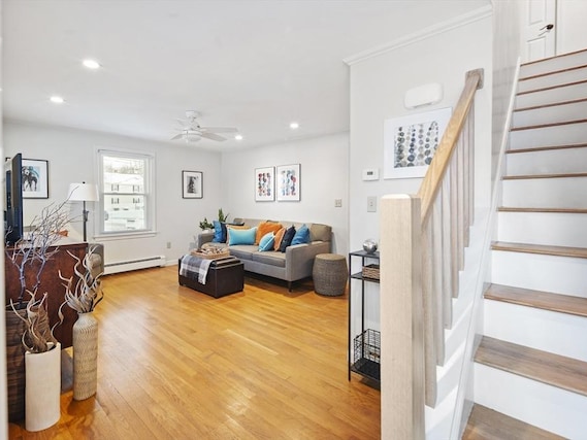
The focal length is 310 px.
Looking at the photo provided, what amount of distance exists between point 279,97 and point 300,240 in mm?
2069

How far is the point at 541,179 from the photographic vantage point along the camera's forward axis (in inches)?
73.3

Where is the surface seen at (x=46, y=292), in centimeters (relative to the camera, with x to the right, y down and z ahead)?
(-173, 50, 214)

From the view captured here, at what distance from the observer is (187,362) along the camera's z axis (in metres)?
2.37

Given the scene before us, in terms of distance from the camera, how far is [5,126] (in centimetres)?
420

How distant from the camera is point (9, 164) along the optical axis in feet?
7.40

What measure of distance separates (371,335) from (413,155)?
1325 millimetres

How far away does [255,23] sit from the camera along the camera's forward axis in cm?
196

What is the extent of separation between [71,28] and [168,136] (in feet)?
10.5

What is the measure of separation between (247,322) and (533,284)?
241 centimetres

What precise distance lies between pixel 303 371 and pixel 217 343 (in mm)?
836

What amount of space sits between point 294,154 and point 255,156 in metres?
0.98

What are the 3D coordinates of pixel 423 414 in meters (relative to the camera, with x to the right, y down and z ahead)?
(0.40, 0.61, 0.98)

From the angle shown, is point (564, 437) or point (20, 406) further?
point (20, 406)

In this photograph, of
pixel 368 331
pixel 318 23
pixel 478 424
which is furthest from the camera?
pixel 368 331

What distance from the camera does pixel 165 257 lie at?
5.75m

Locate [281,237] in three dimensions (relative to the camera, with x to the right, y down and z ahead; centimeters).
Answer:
(-20, 27, 482)

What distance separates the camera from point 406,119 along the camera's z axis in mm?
2172

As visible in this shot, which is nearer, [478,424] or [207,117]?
[478,424]

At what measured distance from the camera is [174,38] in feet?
6.94

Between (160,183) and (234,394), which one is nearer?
(234,394)

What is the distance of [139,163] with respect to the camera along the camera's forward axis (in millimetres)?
5442

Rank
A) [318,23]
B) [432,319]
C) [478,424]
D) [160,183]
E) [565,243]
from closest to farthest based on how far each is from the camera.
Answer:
[432,319]
[478,424]
[565,243]
[318,23]
[160,183]
